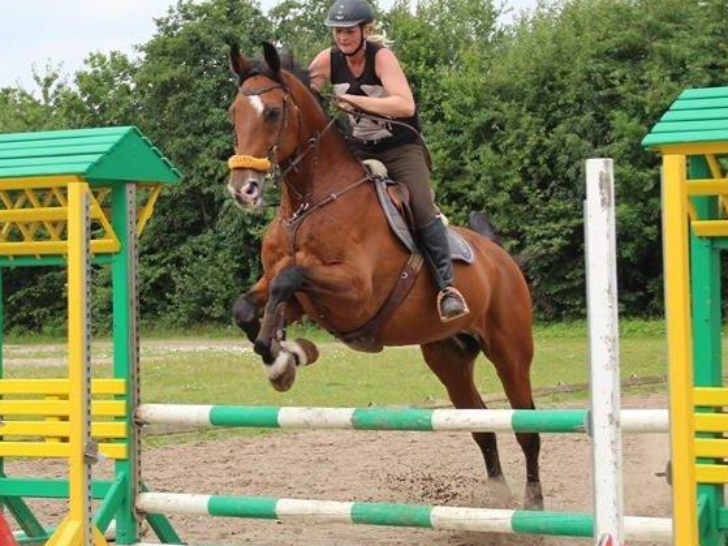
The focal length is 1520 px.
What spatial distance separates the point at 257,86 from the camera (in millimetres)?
6795

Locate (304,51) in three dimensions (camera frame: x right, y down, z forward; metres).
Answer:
(-1.40, -5.18, 35.62)

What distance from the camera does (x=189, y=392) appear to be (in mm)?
15614

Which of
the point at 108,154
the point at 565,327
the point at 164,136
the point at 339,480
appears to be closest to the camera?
the point at 108,154

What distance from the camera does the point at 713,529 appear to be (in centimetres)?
575

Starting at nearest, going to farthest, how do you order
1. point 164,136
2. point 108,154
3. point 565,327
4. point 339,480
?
point 108,154, point 339,480, point 565,327, point 164,136

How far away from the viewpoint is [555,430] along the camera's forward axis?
19.7 ft

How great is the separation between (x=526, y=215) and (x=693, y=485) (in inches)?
905

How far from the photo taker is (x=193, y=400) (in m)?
14.7

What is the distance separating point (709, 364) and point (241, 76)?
8.19 ft

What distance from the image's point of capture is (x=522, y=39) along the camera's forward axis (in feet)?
112

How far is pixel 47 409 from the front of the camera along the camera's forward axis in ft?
22.8

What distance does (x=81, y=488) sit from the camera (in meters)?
6.82

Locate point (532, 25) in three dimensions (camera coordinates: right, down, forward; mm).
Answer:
(4259, -6275, 38696)

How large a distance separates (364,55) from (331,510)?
2123 millimetres

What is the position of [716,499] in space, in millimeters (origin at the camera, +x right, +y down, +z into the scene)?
(1332, 856, 5771)

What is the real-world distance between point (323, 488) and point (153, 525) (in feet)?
8.14

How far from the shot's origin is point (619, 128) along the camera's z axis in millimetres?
29089

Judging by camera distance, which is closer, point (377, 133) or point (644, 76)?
point (377, 133)

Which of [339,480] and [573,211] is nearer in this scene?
[339,480]

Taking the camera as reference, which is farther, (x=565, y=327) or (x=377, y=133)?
(x=565, y=327)

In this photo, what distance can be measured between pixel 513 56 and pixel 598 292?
26.9 metres

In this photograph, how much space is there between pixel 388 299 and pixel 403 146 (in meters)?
0.78
